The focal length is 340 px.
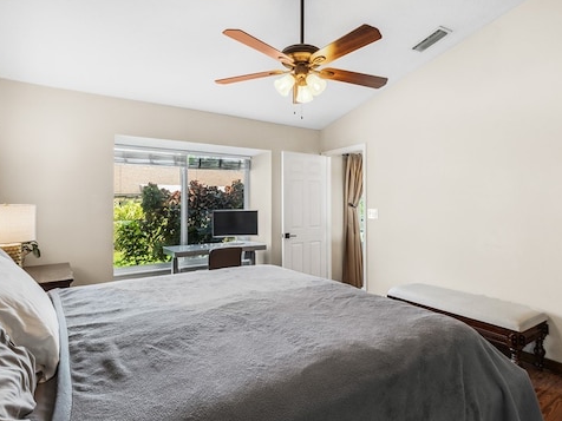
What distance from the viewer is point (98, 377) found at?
3.66ft

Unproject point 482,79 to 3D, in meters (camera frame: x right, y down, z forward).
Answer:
(1.97, -1.28, 3.25)

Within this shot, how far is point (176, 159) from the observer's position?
473cm

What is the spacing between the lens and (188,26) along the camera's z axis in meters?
2.79

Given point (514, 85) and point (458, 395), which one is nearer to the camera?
point (458, 395)

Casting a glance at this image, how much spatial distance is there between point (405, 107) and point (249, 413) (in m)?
3.85

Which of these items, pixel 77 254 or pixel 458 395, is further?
pixel 77 254

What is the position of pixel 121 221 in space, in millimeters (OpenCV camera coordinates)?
(-2043, 136, 4444)

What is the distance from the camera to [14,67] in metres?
3.11

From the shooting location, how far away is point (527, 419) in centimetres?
155

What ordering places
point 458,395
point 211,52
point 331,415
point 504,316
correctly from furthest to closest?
point 211,52
point 504,316
point 458,395
point 331,415

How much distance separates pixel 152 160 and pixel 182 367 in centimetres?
385

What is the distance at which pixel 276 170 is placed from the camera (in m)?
4.91

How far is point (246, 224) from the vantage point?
4875 mm

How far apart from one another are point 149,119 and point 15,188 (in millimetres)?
1443

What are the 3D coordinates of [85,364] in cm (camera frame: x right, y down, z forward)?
(-67, 53, 120)

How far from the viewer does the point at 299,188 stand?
4.86 meters

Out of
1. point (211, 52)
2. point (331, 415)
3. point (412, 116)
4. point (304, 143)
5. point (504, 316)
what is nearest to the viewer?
point (331, 415)

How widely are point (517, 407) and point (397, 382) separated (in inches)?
30.7

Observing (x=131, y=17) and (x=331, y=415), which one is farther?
(x=131, y=17)

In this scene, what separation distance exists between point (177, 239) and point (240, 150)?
1.52 m

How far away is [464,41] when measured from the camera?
338 centimetres

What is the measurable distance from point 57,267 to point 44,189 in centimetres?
77
